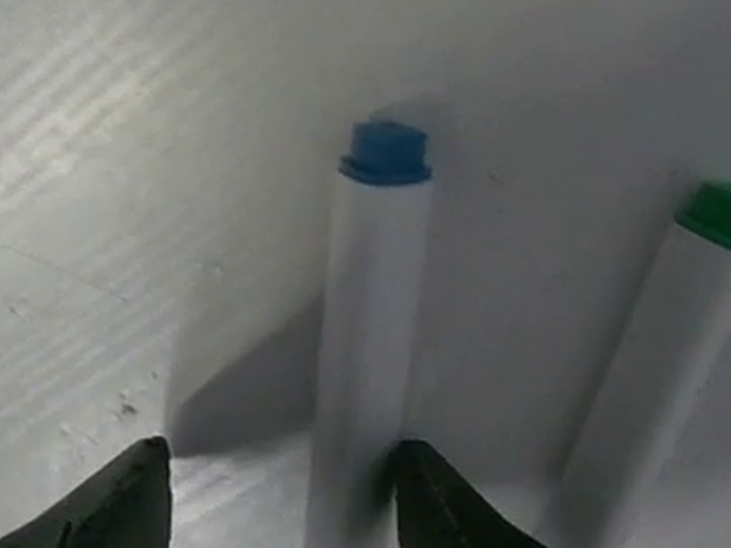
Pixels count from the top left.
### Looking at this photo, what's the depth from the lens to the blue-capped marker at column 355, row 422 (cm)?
13.9 cm

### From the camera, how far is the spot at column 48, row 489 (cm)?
15.4 cm

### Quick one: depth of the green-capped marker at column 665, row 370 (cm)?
13.9 cm

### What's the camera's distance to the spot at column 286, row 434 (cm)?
14.7 cm

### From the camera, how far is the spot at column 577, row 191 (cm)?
13.2 cm

